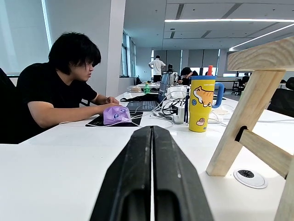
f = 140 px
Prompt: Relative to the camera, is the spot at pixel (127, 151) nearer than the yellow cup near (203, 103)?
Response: Yes

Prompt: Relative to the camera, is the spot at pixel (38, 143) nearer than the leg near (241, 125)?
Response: No

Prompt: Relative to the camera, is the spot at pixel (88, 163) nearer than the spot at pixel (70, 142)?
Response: Yes

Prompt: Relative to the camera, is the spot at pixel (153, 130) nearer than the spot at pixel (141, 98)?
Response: Yes

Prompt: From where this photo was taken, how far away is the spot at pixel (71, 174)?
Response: About 0.301 m

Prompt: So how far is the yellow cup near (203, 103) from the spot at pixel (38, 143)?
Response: About 0.570 m

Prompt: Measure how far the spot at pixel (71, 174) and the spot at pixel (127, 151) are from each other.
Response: About 0.298 m

